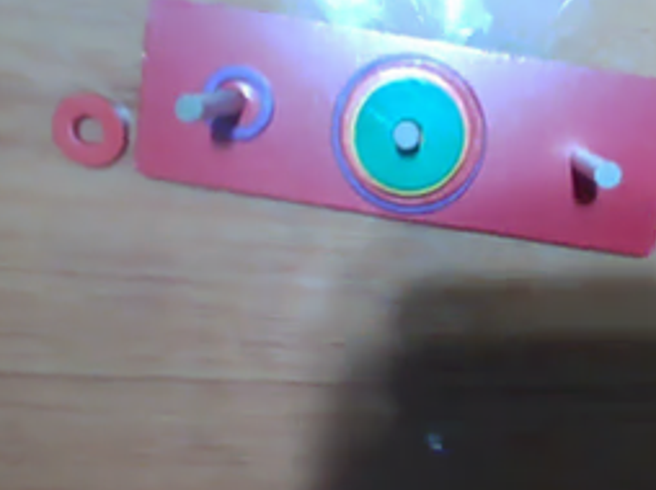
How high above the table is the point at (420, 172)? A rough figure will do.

It's 47 millimetres up.

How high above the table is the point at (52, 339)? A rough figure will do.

It's 0 millimetres up.

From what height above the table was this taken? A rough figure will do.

It's 409 millimetres up.

